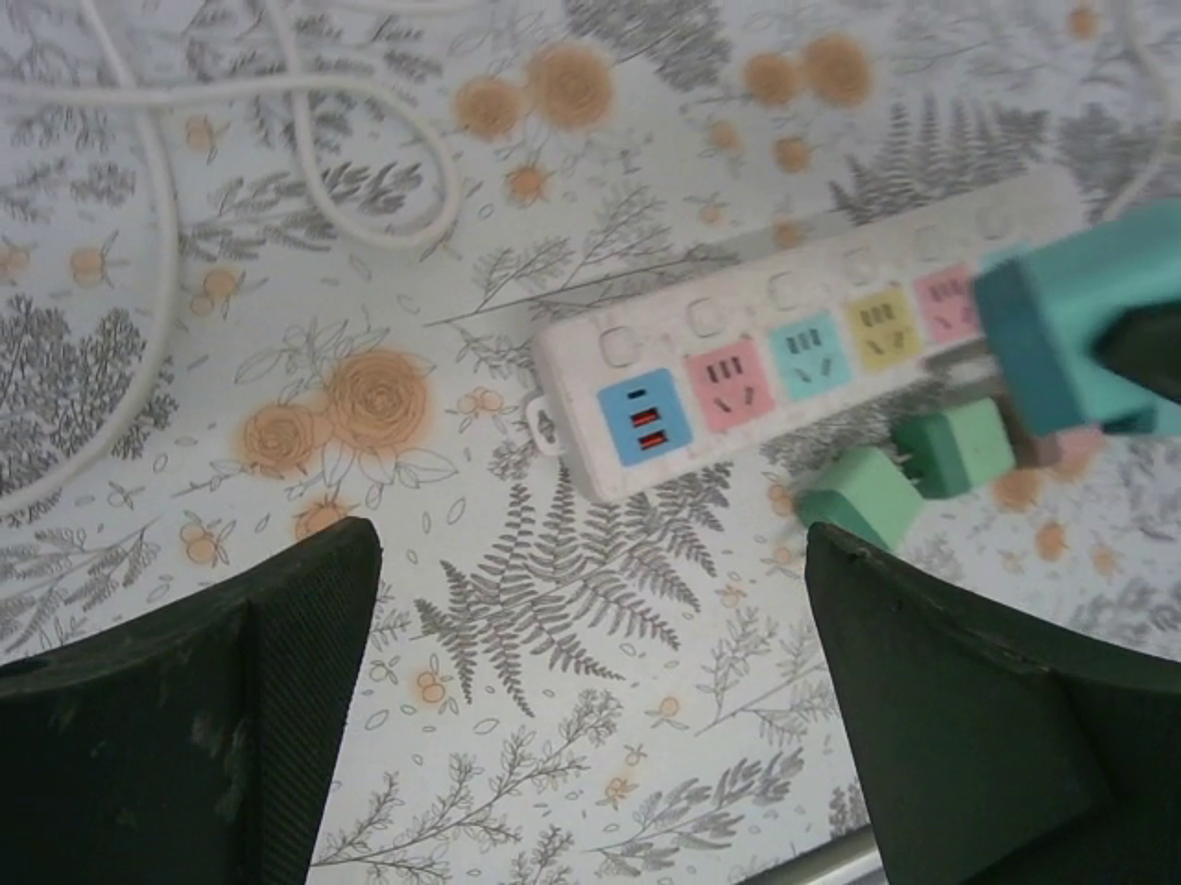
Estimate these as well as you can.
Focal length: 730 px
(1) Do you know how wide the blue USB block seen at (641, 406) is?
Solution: Best guess: 3.2 centimeters.
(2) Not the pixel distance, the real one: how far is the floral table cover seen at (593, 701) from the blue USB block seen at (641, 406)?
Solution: About 13.3 centimeters.
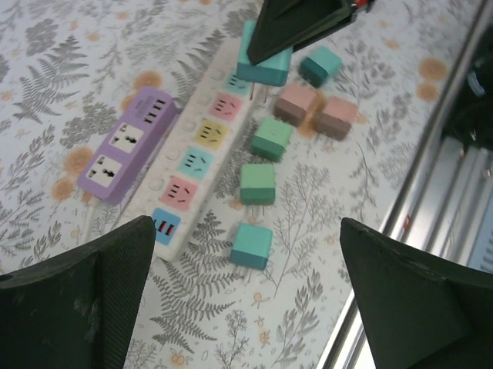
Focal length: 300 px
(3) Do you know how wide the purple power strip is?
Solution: Best guess: 5.5 centimeters.
